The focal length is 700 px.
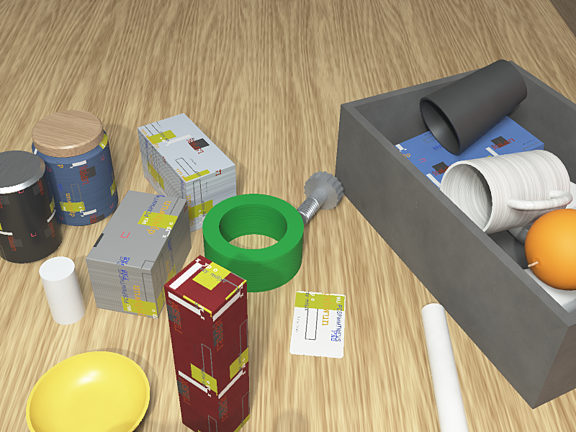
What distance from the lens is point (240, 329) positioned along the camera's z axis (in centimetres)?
55.5

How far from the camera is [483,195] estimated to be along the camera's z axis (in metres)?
0.800

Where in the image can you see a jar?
[77, 165]

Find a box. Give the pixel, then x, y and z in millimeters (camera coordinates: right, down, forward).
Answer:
[209,345], at (-59, 98, 532)

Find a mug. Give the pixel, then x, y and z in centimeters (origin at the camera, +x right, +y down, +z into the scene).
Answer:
(507, 189), at (22.3, -2.7, 71.2)

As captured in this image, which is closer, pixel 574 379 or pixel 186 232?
pixel 574 379

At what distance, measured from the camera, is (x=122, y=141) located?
978 millimetres

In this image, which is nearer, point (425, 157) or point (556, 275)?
point (556, 275)

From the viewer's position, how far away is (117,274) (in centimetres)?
70.4

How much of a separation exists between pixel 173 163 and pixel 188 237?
0.089 m

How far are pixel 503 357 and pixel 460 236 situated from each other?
12.4cm

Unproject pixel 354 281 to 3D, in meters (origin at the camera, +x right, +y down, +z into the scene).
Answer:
(0.074, 0.073, 0.785)

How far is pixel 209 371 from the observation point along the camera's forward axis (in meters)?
0.555

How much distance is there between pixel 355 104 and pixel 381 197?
0.119 meters

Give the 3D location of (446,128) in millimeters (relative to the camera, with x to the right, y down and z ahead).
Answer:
(193, -106, 853)

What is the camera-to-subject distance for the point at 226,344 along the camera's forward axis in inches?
21.44

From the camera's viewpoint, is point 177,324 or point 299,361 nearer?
point 177,324

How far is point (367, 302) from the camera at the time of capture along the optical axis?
762 mm

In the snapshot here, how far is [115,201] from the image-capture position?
0.858 m

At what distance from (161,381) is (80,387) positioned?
7.6cm
